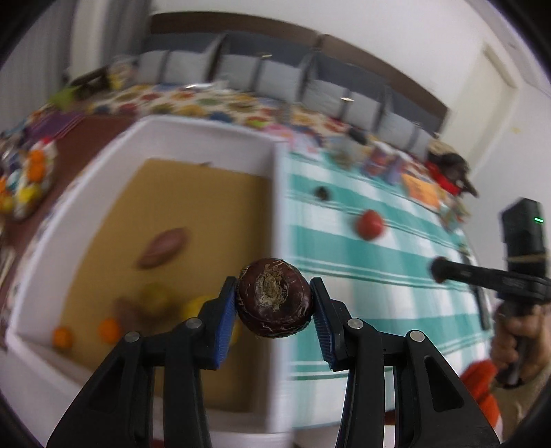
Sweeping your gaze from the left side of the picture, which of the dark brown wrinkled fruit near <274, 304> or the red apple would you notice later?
The red apple.
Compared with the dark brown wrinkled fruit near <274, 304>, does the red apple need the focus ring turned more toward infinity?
Yes.
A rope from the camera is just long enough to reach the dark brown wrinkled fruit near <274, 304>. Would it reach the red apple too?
No.
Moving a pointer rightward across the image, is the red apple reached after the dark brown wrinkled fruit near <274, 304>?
Yes.
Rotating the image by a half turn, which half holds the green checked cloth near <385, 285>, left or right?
Left.
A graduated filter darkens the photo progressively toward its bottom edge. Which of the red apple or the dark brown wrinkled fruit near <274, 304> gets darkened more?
The dark brown wrinkled fruit.
